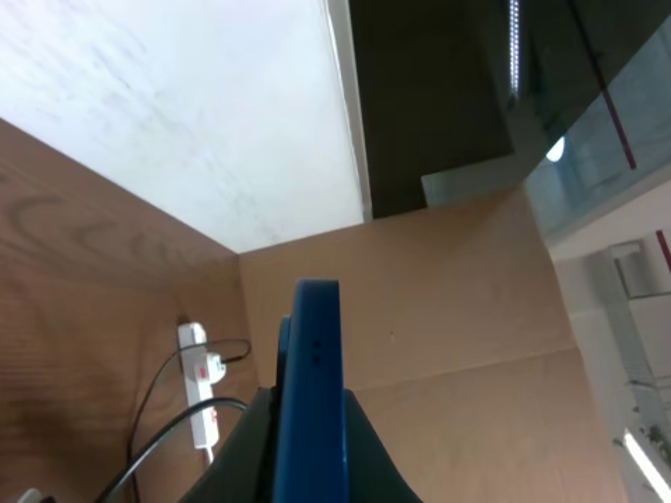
<question>How far does the camera sit from the spot at (489,359)? A rough figure will do.</question>
<answer>107 centimetres</answer>
<question>How far away does the brown cardboard wall at (446,308) sit from the point where this was shot? A rough figure will do.</question>
<answer>111 centimetres</answer>
<question>For the socket at (206,429) and the phone at (316,377), which is farther from the camera?</question>
<answer>the socket</answer>
<question>Please tell me the depth of the spot at (231,74) as seen from the camera. A rough figure will do.</question>
<answer>48 centimetres</answer>
<question>Let me know whether the spot at (435,294) is farther from the camera than 200 centimetres. Yes or no?</question>
<answer>no</answer>
<question>Measure how far the phone at (316,377) and the brown cardboard wall at (446,308) are from each other. A rough figure will do.</question>
<answer>107 centimetres</answer>
<question>Can you measure the socket at (206,429) to the spot at (154,274)? A rough figure will do.</question>
<answer>27 centimetres</answer>
<question>what is distance of the spot at (154,274) to the camera
A rough figure will do.</question>
<answer>73 centimetres</answer>
